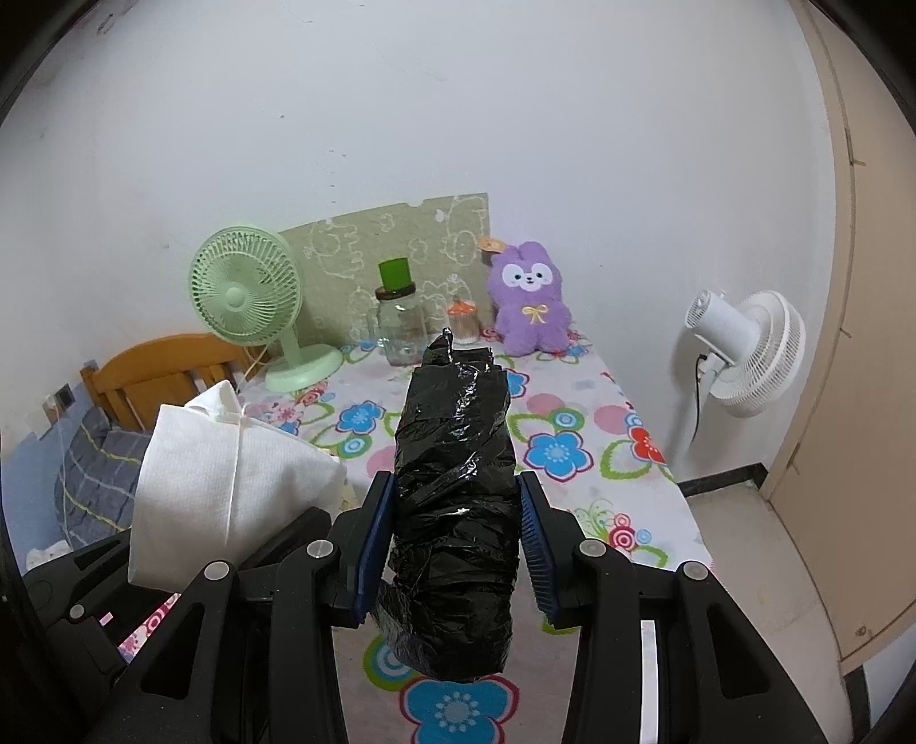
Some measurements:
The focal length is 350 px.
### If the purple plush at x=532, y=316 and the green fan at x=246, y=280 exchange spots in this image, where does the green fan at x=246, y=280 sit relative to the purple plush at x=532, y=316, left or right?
right

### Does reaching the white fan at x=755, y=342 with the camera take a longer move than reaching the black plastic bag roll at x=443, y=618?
yes

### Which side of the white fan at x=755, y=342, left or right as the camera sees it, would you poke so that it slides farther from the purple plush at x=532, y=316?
left

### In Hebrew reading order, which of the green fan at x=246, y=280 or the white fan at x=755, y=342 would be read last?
the green fan

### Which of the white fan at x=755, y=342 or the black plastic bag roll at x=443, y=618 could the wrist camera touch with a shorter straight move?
the black plastic bag roll

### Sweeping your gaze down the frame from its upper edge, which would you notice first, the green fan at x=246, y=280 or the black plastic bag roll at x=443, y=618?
the green fan

